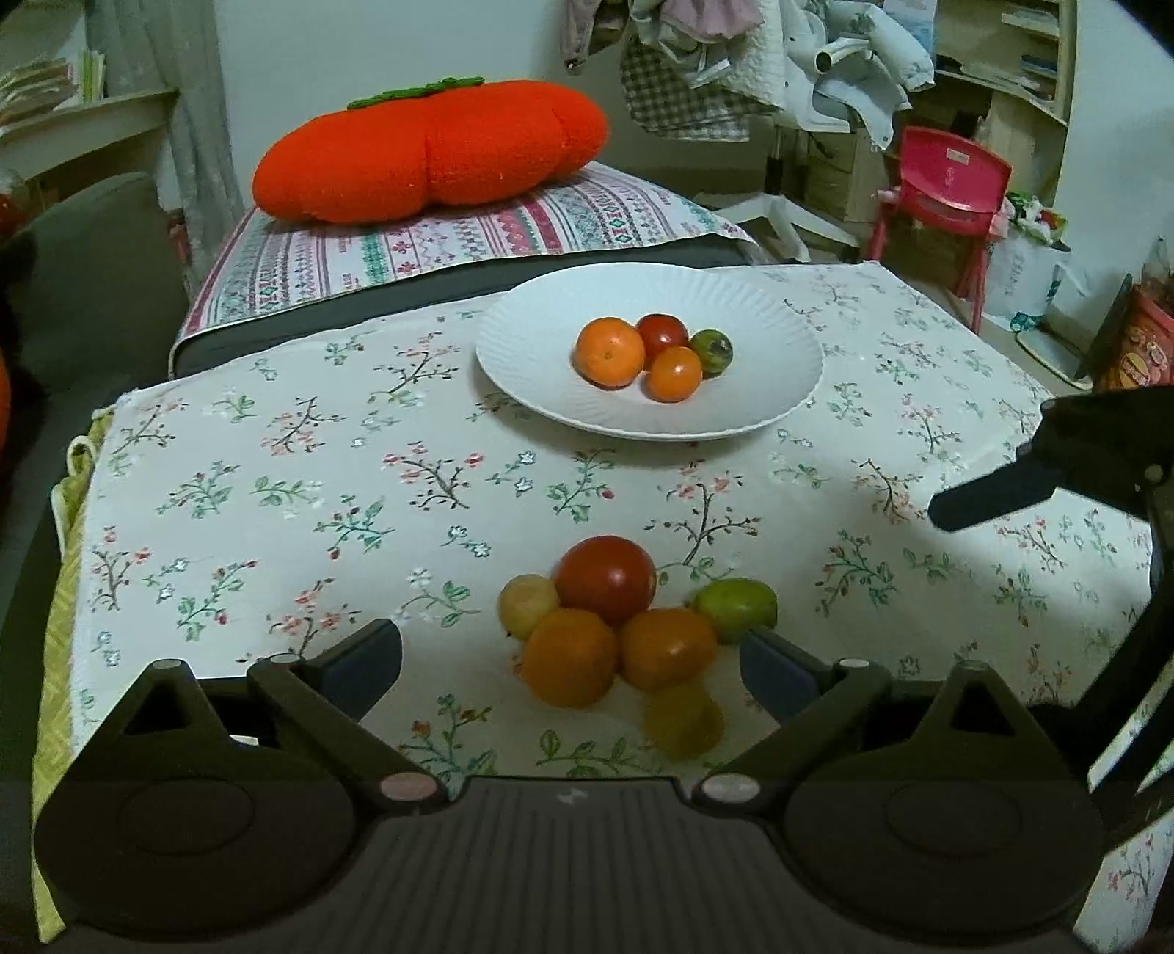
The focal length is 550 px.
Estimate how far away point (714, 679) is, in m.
0.204
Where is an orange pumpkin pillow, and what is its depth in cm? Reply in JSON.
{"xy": [389, 160], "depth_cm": 36.2}
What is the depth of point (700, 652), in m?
0.195
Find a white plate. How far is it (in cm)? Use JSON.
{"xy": [532, 326], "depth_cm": 34.5}
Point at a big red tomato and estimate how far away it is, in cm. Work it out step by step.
Position in the image: (605, 574)
Endpoints: (561, 560), (653, 595)
Size in pixels = √((653 − 561)² + (595 − 560)²) = 98 px
True size ≈ 3.9 cm
Depth = focal length × true size / size in pixels = 550 × 3.9 / 98 = 21.9 cm
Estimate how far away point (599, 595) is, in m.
0.206
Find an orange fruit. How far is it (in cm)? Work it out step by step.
Position in the image: (572, 650)
Endpoints: (553, 705), (588, 611)
Size in pixels = √((588 − 553)² + (705 − 611)²) = 100 px
True size ≈ 3.6 cm
Depth = focal length × true size / size in pixels = 550 × 3.6 / 100 = 19.8 cm
